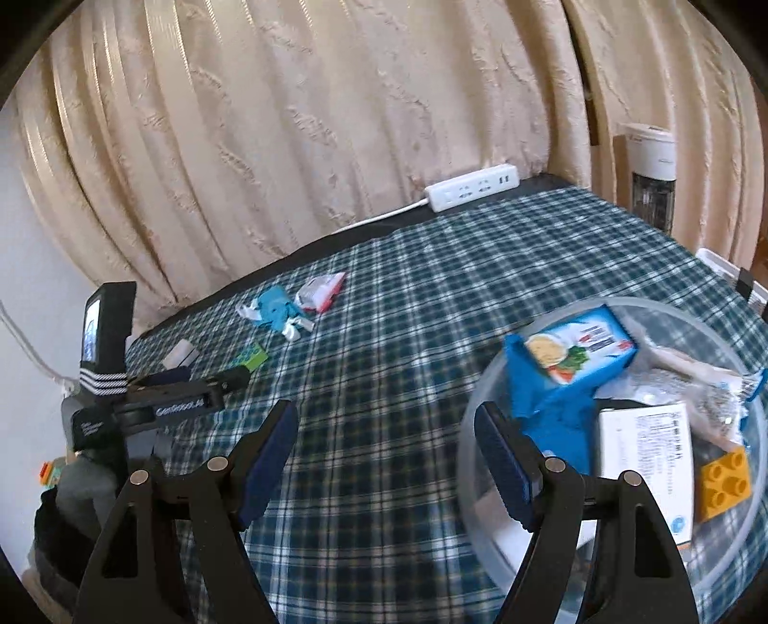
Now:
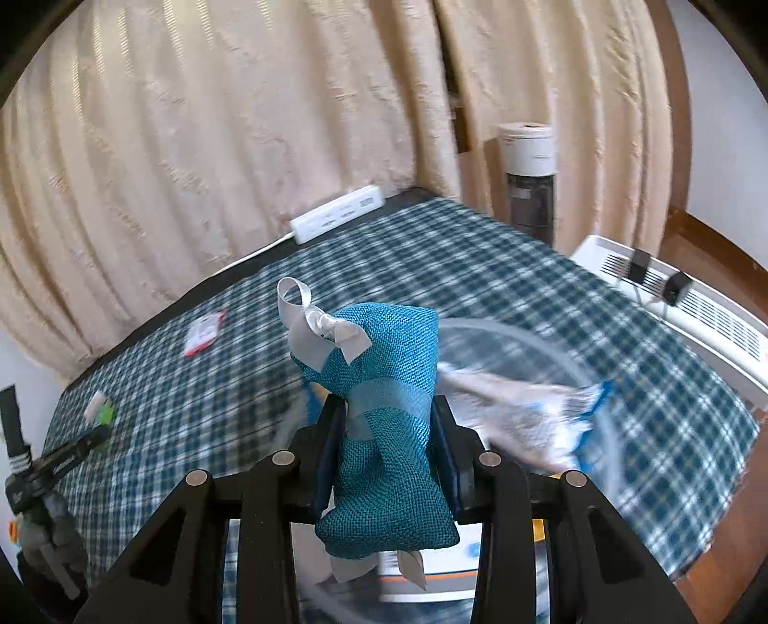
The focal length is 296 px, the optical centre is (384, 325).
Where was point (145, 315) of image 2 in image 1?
[248, 267]
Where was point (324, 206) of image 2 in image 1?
[461, 177]
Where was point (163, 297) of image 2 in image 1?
[272, 250]
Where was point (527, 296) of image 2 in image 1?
[680, 291]
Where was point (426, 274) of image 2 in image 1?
[586, 256]
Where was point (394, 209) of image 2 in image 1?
[532, 191]
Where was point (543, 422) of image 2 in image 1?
[729, 400]
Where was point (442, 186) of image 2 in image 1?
[576, 176]
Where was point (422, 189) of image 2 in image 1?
[554, 176]
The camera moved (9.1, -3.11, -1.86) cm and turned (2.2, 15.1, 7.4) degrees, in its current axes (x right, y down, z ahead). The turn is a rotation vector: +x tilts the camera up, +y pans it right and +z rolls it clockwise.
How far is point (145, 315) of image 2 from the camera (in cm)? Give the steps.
Same point in image 1: (248, 267)
Lens distortion: too large to triangulate
Depth by eye ≈ 51.0 cm
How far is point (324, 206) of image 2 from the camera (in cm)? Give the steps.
Same point in image 1: (461, 177)
Lens distortion: too large to triangulate
Depth by eye ≈ 52.2 cm
